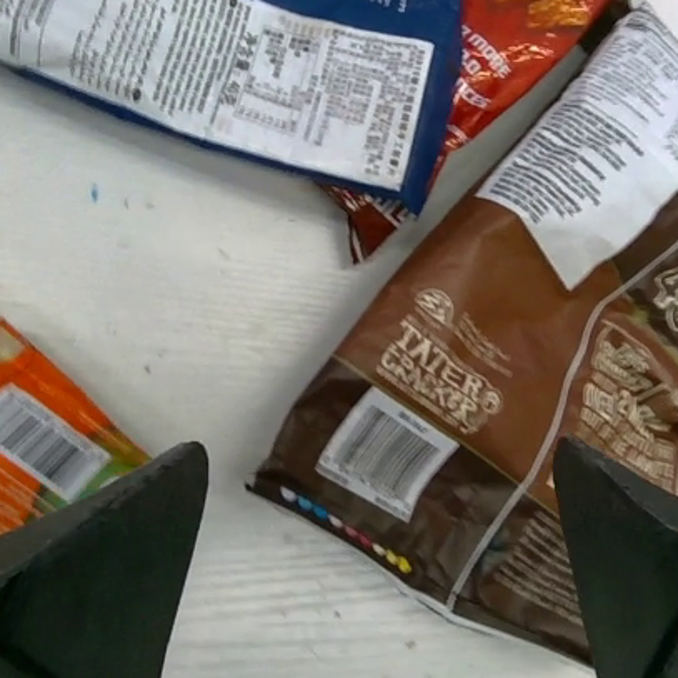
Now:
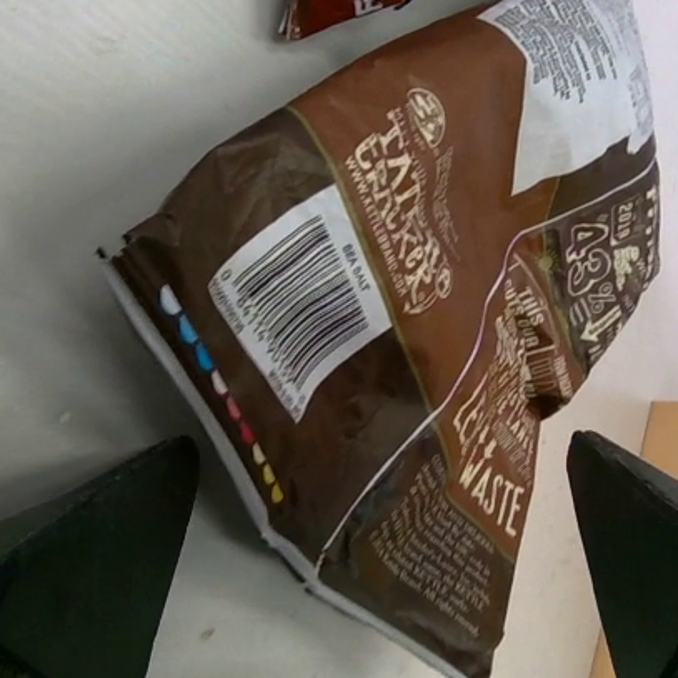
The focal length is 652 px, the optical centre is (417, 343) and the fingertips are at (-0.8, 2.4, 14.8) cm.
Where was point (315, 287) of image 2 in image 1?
[388, 441]
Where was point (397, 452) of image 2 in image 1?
[497, 518]
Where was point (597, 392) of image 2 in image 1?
out of view
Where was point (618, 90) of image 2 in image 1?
[649, 162]
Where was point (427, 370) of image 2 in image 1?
[503, 460]
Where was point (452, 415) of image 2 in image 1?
[543, 480]
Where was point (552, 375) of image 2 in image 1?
[673, 407]
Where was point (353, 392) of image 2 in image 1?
[450, 489]
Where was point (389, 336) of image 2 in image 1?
[460, 450]
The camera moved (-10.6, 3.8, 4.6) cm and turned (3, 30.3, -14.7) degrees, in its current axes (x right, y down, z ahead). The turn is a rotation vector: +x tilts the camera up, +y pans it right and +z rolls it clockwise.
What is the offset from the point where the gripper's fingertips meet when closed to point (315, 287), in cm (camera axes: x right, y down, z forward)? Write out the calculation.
In image 1: (388, 441)
Lens distortion: small
With the camera's turn undone = (388, 441) rotated by (-3, -30.3, 14.7) degrees = (-39, 436)
Parallax in x = -39 - 315 = -354 px
Pixels from centre = -39 - 417 = -456 px
Depth = (focal length × move right - pixels from centre × move ahead) / parallax = (652 × (-10.6) - (-456) × 4.6) / (-354) = (-6911.2 - (-2097.6)) / (-354) = -4813.6 / (-354) = 13.6 cm
Right of the camera = (x - centre x) × depth / focal length = (315 - 417) × 13.6 / 652 = -2.1 cm
Down from the camera = (y - centre y) × depth / focal length = (287 - 343) × 13.6 / 652 = -1.2 cm
From the fingertips = (right, down, depth) - fingertips = (-2.1, -1.2, 13.6) - (-0.8, 2.4, 14.8) = (-1.3, -3.6, -1.2) cm
Between the fingers? no
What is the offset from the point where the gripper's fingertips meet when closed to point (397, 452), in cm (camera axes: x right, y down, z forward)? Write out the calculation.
In image 1: (497, 518)
Lens distortion: small
With the camera's turn undone = (497, 518) rotated by (-3, -30.3, 14.7) degrees = (78, 543)
Parallax in x = 78 - 397 = -319 px
Pixels from centre = 78 - 417 = -339 px
Depth = (focal length × move right - pixels from centre × move ahead) / parallax = (652 × (-10.6) - (-339) × 4.6) / (-319) = (-6911.2 - (-1559.4)) / (-319) = -5351.8 / (-319) = 16.8 cm
Right of the camera = (x - centre x) × depth / focal length = (397 - 417) × 16.8 / 652 = -0.5 cm
Down from the camera = (y - centre y) × depth / focal length = (452 - 343) × 16.8 / 652 = 2.8 cm
From the fingertips = (right, down, depth) - fingertips = (-0.5, 2.8, 16.8) - (-0.8, 2.4, 14.8) = (0.3, 0.4, 2.0) cm
Between the fingers? maybe
